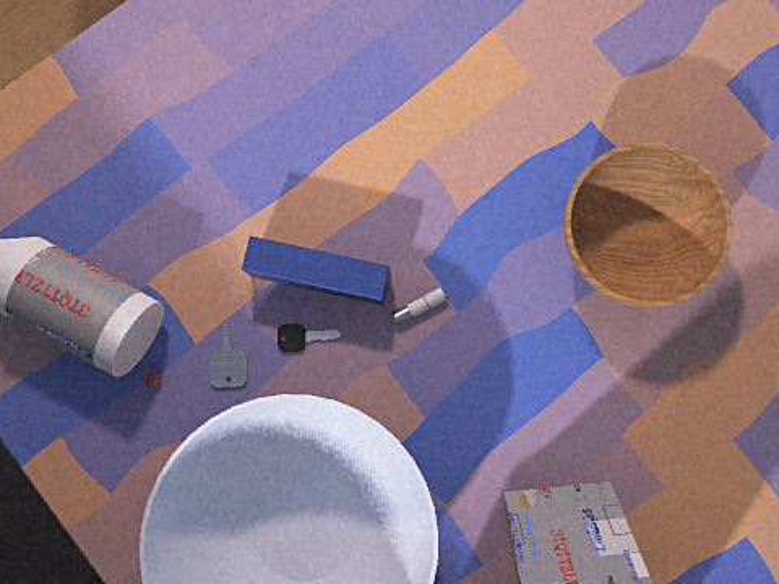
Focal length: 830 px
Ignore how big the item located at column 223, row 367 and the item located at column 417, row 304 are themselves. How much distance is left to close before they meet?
11.4 centimeters
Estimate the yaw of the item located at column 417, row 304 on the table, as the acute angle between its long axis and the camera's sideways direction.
28 deg
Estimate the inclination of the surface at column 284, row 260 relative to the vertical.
90 deg
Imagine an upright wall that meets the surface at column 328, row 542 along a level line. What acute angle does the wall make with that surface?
90 deg
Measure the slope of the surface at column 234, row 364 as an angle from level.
0 deg
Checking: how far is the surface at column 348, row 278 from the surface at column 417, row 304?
6.0 centimeters
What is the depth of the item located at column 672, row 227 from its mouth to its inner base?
5.2 centimeters
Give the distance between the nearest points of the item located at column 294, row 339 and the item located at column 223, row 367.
2.5 centimeters
